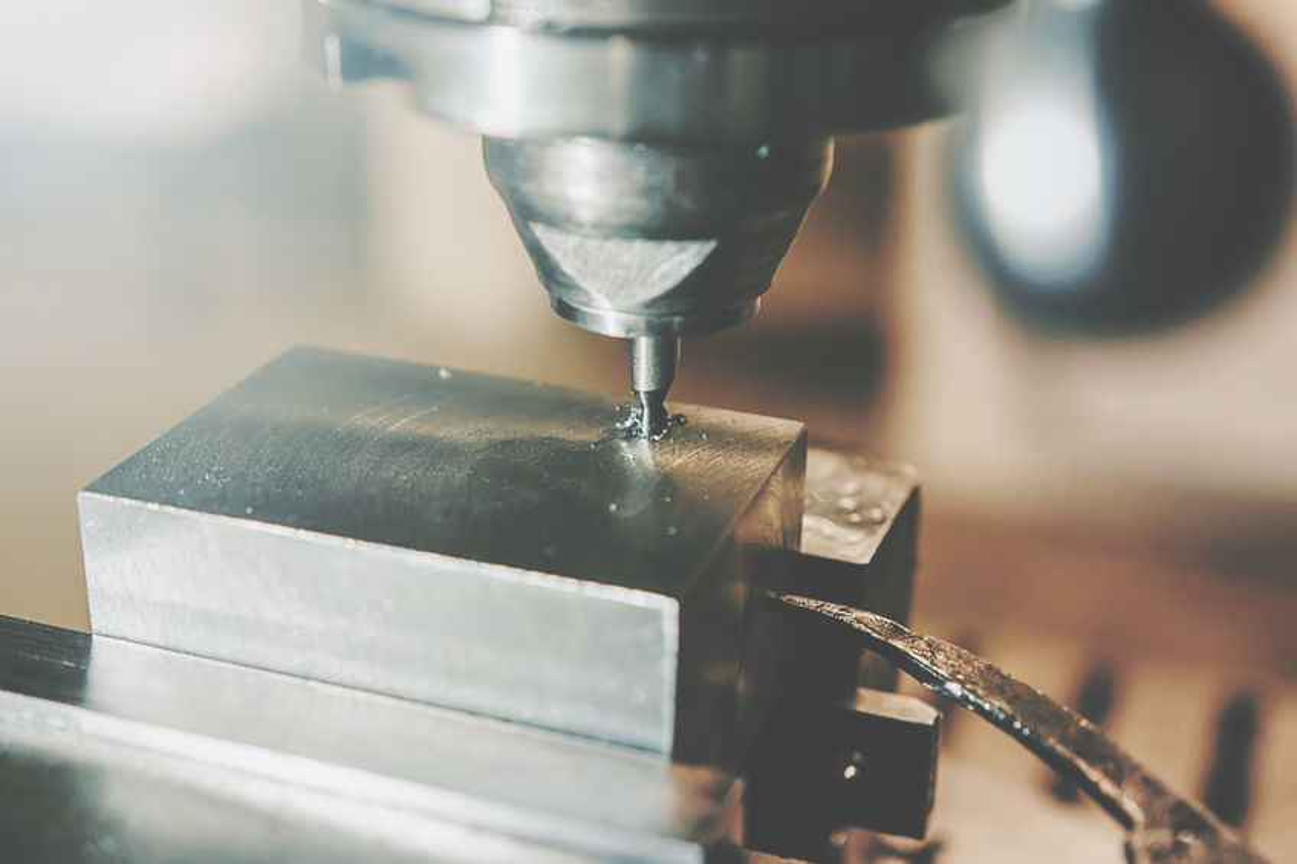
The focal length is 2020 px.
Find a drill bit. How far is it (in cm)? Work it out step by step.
Location: (652, 381)
Edges: (647, 436), (655, 337)
Apparent size = √((655 − 647)² + (436 − 337)²) = 99 px
True size ≈ 1.5 cm
Depth = focal length × true size / apparent size = 2020 × 1.5 / 99 = 30.6 cm
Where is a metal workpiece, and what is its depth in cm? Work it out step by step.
Location: (459, 551)
Edges: (80, 502), (765, 575)
Apparent size = √((765 − 80)² + (575 − 502)²) = 689 px
True size ≈ 10.0 cm
Depth = focal length × true size / apparent size = 2020 × 10.0 / 689 = 29.3 cm
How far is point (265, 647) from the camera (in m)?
0.30
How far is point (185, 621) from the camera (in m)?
0.30
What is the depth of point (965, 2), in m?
0.26
